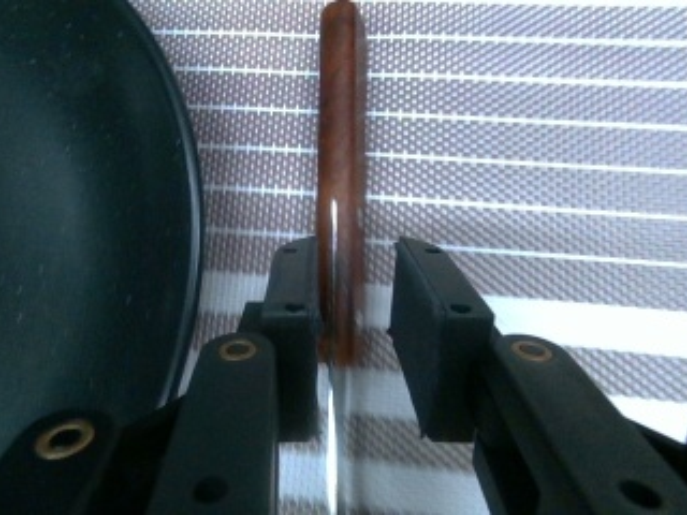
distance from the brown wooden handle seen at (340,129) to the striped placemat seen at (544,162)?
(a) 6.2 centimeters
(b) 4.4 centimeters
a
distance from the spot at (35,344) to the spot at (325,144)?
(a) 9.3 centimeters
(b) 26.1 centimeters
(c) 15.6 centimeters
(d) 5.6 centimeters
a
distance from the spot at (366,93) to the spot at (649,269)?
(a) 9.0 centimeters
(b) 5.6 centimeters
a
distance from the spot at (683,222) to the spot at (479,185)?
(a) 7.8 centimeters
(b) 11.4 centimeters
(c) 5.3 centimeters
c
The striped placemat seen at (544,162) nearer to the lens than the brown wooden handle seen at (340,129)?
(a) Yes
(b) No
b
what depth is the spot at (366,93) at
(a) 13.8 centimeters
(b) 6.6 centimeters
a
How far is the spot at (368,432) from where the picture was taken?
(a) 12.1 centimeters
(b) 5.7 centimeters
a
